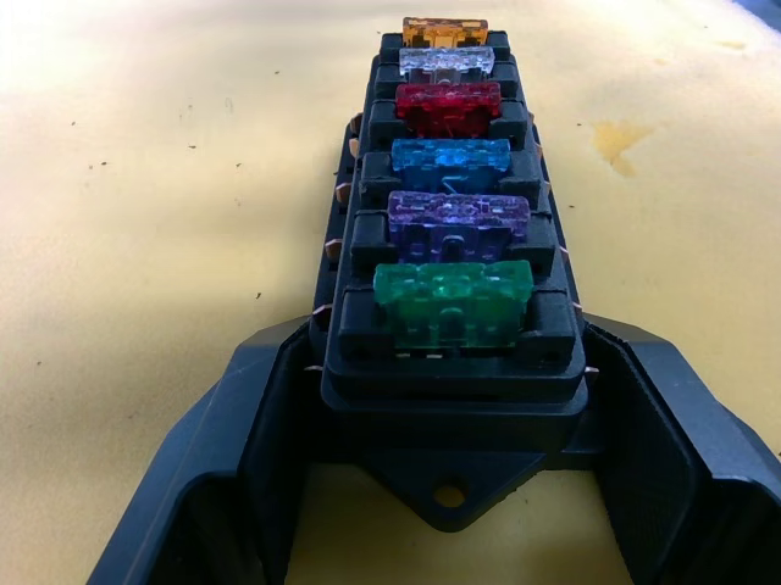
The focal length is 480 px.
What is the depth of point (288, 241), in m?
0.12
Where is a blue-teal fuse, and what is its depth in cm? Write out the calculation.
Pixel: (446, 165)
Endpoints: (393, 166), (509, 166)
Size in the image = 509 − 393 = 116 px
Real size ≈ 2.2 cm
Distance from the camera = focal length × real size ÷ size in the image = 480 × 2.2 ÷ 116 = 9.1 cm
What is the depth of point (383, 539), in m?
0.08
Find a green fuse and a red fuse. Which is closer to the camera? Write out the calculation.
Green fuse: at (470, 304), depth ≈ 6.6 cm
Red fuse: at (446, 110), depth ≈ 10.6 cm
Depths: 6.6 < 10.6
Closer to the camera: green fuse
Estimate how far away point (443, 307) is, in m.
0.07
